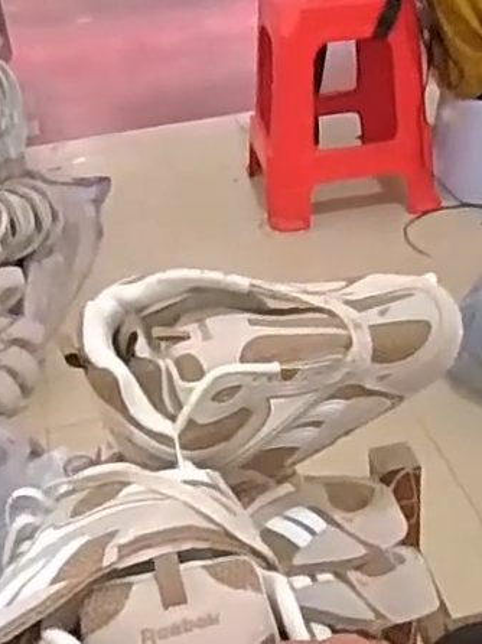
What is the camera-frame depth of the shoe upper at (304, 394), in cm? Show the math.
Opposite edges: (70, 362), (448, 369)
Actual size across the line of sight ≈ 24.2 cm
Apparent size = √((448 − 70)² + (369 − 362)²) = 378 px
Focal length ≈ 870 px
Distance = focal length × actual size / apparent size = 870 × 24.2 / 378 = 55.7 cm
